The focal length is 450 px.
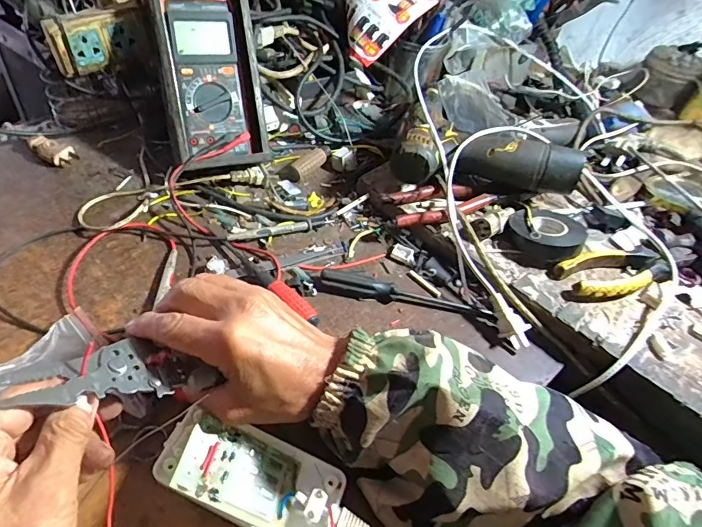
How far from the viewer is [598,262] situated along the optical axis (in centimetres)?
49.8

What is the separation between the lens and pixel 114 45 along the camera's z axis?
485mm

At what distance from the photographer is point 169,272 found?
41.8cm

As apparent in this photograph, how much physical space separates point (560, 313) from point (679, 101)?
59.4 cm

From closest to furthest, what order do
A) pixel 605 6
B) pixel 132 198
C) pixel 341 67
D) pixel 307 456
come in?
pixel 307 456, pixel 132 198, pixel 341 67, pixel 605 6

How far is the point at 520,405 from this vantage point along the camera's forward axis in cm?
31.0

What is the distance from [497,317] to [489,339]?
0.074ft

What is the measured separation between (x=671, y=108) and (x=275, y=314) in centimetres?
85.2

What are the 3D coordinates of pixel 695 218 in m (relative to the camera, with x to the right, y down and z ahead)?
(0.388, -0.052, 0.555)

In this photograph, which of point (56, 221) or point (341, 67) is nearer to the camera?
point (56, 221)

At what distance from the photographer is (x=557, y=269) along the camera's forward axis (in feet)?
1.559

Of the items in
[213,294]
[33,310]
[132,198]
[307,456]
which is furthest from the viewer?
[132,198]

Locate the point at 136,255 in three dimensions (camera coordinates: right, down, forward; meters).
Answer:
(-0.215, -0.008, 0.432)

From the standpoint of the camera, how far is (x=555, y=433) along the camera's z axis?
1.059 ft

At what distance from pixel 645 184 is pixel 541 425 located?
0.420m

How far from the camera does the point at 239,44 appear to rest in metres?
0.506

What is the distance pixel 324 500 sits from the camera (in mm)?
305

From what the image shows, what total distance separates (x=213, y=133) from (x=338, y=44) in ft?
0.888

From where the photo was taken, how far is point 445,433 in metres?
0.290

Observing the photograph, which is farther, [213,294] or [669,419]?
[669,419]

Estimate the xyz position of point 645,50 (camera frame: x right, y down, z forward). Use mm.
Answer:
(568, -415, 941)

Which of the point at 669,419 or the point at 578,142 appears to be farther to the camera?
the point at 578,142

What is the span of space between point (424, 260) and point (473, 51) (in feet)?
1.276
